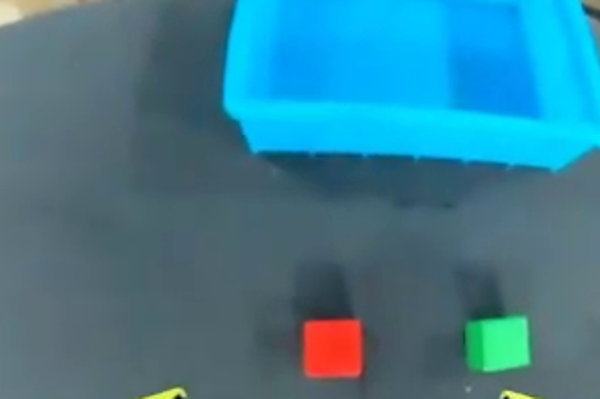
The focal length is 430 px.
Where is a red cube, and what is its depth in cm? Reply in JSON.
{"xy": [333, 347], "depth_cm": 22.5}
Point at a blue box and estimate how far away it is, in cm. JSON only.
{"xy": [417, 125], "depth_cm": 22.6}
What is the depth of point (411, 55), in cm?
29.1
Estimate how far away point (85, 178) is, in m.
0.261
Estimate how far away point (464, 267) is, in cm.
26.8
